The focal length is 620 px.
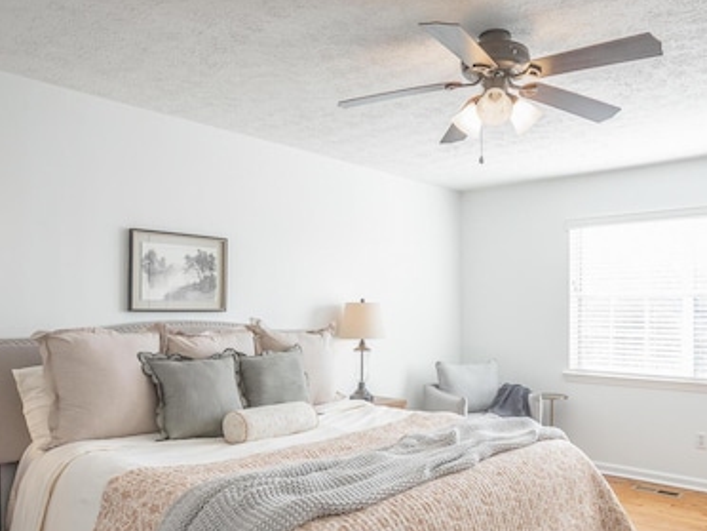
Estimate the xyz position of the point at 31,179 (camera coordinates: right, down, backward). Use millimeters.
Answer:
(-1592, -416, -3233)

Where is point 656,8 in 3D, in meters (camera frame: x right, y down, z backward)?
(1.15, -0.96, -2.32)

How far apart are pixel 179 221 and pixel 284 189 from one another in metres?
0.83

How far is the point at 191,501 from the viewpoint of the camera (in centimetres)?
190

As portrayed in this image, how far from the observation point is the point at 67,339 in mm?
2859

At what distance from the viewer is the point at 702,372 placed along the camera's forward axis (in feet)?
14.4

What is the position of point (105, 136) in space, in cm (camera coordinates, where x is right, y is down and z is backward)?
(-133, -69, -351)

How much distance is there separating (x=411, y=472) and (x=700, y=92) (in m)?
2.49

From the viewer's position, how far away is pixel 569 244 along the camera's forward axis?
511 centimetres

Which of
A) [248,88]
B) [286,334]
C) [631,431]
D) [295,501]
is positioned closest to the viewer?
[295,501]

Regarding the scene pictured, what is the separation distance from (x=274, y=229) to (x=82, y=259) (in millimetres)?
1288

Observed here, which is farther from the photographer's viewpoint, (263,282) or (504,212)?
(504,212)

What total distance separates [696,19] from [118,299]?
10.1ft

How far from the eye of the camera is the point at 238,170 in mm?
4103

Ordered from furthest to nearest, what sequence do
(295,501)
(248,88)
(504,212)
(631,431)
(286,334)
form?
(504,212) > (631,431) > (286,334) > (248,88) > (295,501)

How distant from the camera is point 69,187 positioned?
3.36 meters

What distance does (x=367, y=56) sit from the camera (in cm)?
281

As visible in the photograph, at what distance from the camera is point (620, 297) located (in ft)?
15.9

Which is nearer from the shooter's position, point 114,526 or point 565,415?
point 114,526

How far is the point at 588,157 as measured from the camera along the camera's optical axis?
4.45 meters

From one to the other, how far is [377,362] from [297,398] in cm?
173

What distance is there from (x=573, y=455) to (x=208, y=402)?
1.71m

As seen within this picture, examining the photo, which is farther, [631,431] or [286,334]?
[631,431]
